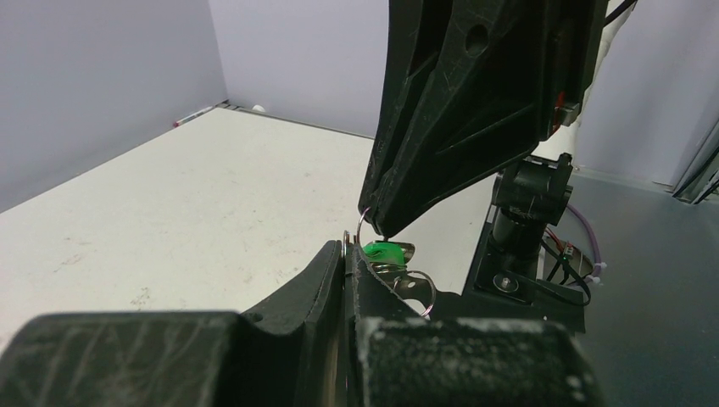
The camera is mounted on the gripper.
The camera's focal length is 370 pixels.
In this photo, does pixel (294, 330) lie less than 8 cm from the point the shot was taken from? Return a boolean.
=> true
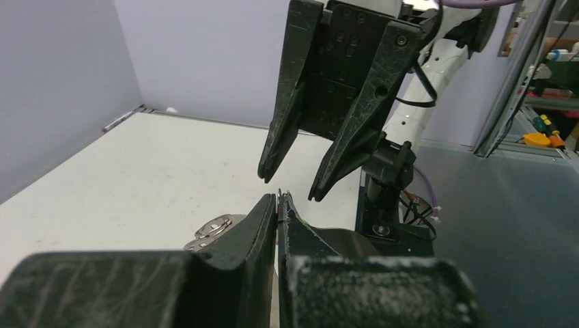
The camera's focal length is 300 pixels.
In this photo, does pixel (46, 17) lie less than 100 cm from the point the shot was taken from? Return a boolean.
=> true
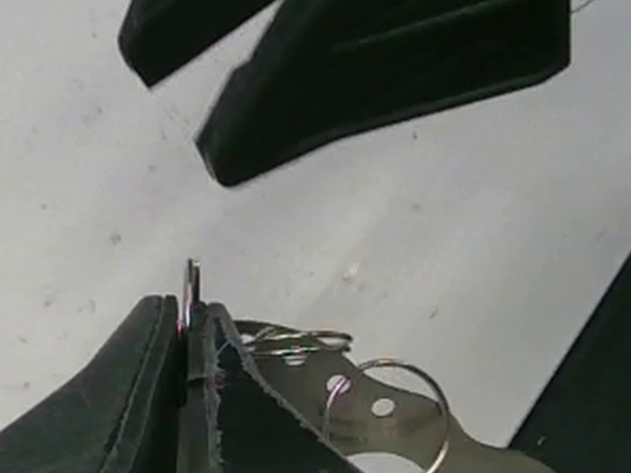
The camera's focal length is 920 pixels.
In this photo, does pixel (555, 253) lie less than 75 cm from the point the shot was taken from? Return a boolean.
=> true
